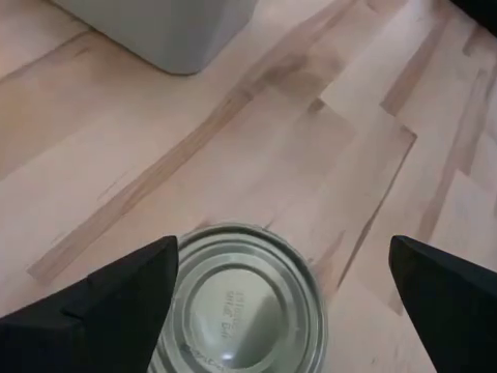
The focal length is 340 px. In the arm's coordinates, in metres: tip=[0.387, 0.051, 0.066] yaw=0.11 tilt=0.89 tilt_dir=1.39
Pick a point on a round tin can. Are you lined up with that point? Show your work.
Round tin can: at (245, 325)
Spot straight below the gripper: (224, 295)
Gap right in the image ≈ 0.012 m
Gap up in the image ≈ -0.015 m
Image right, in the arm's axes = (cos(yaw), sin(yaw)) = (cos(0.11), sin(0.11)) = (0.994, 0.110)
Image up, in the arm's axes = (-sin(yaw), cos(yaw)) = (-0.110, 0.994)
Move = gap right × image right + gap up × image up = 0.012 × (0.994, 0.110) + (-0.015) × (-0.110, 0.994) = (0.014, -0.014) m
Goal = tip + move = (0.387, 0.051) + (0.014, -0.014) = (0.401, 0.037) m
Distance to move = √(0.014² + (-0.014)²) = 0.01980 m
Lined up (within 0.02 m)? 0.01980 < 0.02, so yes
